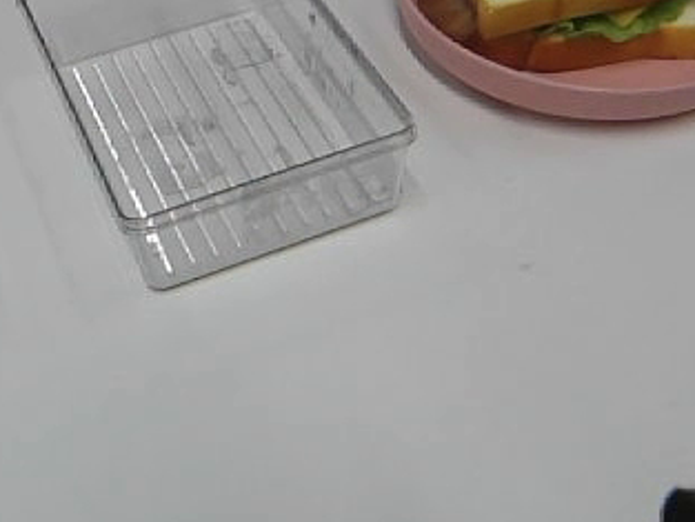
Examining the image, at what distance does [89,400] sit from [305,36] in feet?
0.725

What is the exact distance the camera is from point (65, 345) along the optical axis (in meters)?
0.452

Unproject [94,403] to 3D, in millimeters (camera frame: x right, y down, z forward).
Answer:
(-101, 57, 432)

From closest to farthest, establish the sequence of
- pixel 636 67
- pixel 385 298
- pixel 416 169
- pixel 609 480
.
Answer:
1. pixel 609 480
2. pixel 385 298
3. pixel 416 169
4. pixel 636 67

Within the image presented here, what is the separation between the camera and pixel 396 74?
0.569 m

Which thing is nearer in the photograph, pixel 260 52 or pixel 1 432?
pixel 1 432

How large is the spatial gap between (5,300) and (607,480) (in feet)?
0.851

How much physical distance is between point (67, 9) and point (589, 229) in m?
0.284

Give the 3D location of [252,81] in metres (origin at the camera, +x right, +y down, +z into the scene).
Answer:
(-0.049, -0.093, 0.566)

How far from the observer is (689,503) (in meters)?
0.114

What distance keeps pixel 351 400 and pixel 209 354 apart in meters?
0.063

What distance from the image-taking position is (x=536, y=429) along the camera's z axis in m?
0.423

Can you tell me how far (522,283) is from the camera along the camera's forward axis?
1.550 ft

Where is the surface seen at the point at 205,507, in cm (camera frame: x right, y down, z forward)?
(-5.3, 9.1, 40.1)

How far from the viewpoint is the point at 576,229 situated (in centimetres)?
49.3

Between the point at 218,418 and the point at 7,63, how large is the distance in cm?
26.2

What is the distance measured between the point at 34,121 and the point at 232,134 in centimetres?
10.2

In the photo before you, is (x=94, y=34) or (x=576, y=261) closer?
(x=576, y=261)

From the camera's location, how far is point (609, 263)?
479 mm

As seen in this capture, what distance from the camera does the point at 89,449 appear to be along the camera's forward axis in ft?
1.372

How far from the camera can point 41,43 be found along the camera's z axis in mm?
517

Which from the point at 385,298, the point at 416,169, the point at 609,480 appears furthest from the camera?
the point at 416,169

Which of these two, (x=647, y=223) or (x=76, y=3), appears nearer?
(x=647, y=223)
